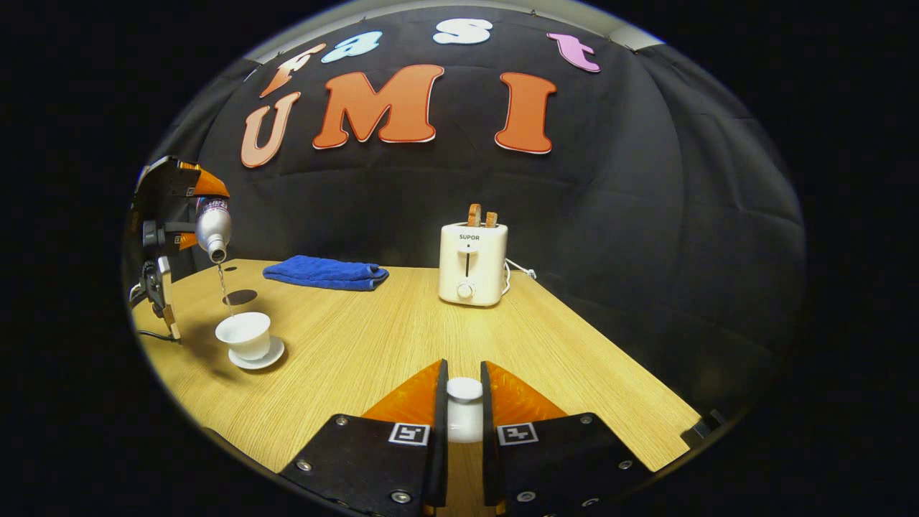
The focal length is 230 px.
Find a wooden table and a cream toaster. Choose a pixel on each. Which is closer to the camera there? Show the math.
Wooden table: pixel (373, 345), depth ≈ 28.3 cm
Cream toaster: pixel (471, 263), depth ≈ 42.1 cm
Compare the depths: 28.3 < 42.1
Closer to the camera: wooden table
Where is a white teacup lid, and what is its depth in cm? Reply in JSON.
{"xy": [464, 409], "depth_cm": 9.6}
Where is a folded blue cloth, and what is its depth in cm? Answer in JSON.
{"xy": [325, 273], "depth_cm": 50.8}
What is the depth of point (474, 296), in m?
0.44
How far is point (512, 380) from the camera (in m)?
0.12
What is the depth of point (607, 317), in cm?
59.8
